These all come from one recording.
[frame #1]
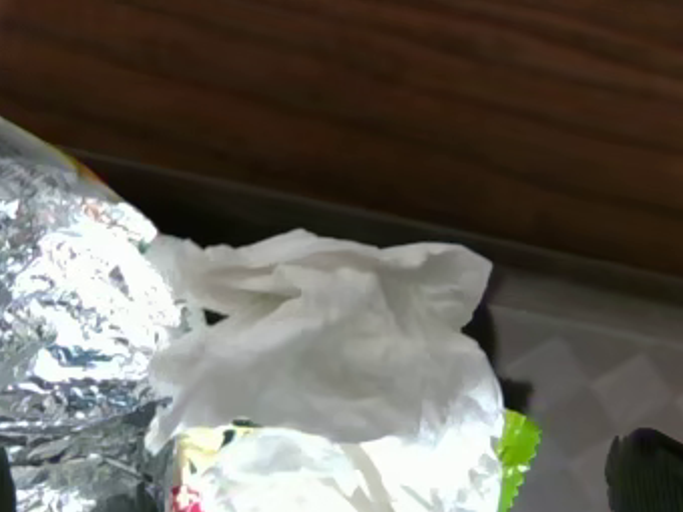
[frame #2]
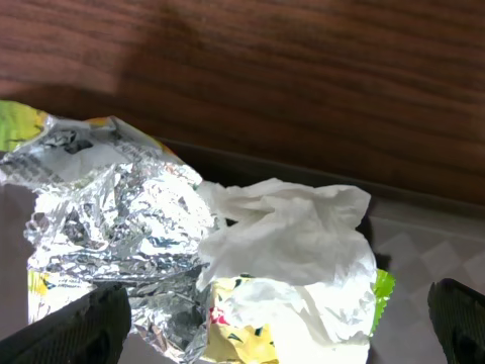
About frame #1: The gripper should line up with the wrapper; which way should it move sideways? left
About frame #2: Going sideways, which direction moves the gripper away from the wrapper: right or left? right
